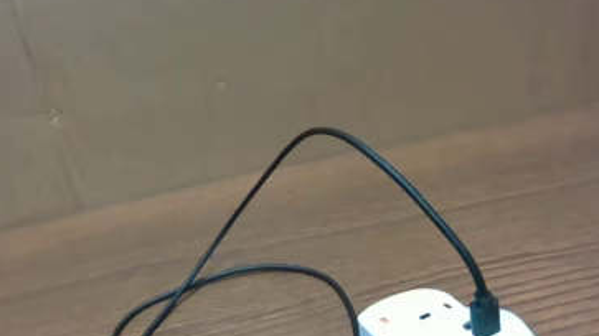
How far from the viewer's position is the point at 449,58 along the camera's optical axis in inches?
25.04

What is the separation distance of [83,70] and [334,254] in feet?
1.115

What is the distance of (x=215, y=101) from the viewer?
60.6cm

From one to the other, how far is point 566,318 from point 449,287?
7.6 centimetres

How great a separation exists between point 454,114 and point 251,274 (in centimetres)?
34.5

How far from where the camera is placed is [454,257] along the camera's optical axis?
43.3cm

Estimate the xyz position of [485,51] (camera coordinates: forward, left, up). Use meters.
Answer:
(0.641, -0.211, 0.133)

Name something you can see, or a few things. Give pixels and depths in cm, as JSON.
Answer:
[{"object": "brown cardboard wall", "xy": [134, 35], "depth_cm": 56.5}]

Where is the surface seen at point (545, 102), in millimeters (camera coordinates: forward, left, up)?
(679, -293, 78)

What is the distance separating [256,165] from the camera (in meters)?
0.644

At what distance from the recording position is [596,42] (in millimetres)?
660

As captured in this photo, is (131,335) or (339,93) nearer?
(131,335)

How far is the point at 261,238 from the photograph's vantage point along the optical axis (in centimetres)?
50.3

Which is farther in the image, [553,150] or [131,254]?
[553,150]

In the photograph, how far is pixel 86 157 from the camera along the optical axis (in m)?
0.603

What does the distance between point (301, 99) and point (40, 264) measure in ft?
1.098

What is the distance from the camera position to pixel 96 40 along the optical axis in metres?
0.559

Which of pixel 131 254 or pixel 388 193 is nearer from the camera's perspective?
pixel 131 254
